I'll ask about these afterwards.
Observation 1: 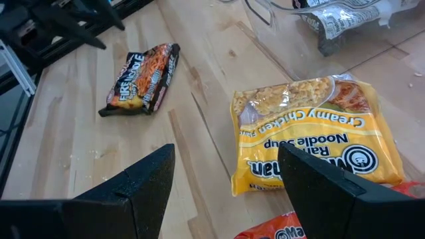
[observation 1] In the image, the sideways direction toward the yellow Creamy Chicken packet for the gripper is right.
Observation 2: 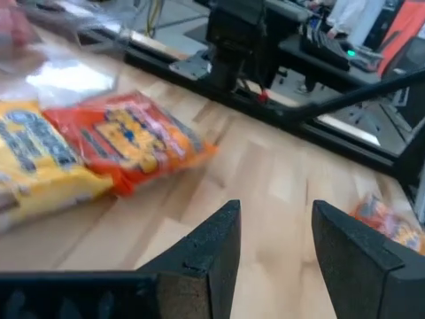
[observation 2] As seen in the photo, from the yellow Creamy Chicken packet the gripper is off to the right.
